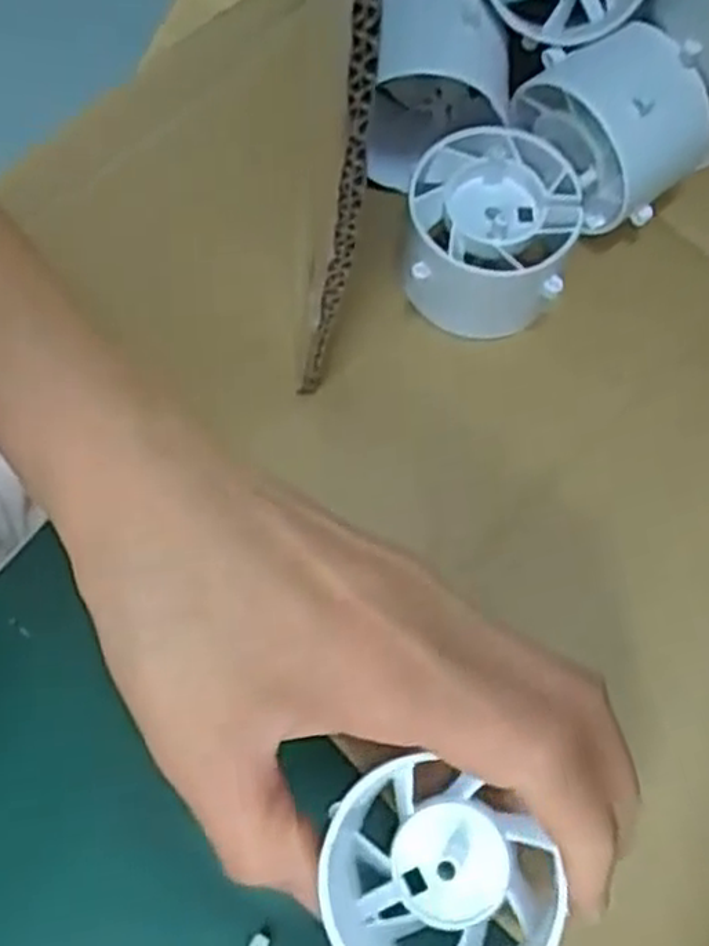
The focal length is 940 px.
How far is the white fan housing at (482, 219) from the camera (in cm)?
27.3
